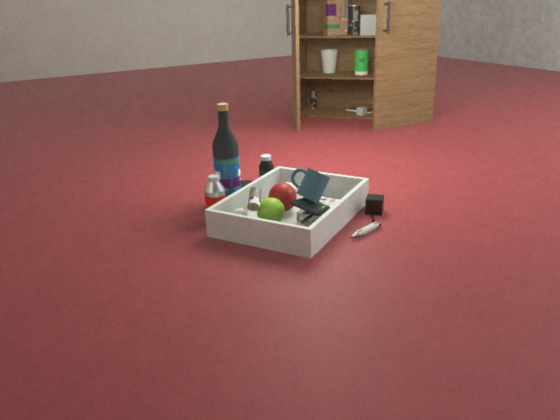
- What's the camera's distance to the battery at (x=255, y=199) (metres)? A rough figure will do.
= 1.4
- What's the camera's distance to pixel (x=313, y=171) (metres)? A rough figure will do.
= 1.4
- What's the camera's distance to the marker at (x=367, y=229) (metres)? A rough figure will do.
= 1.4
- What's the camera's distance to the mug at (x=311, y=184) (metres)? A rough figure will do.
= 1.4
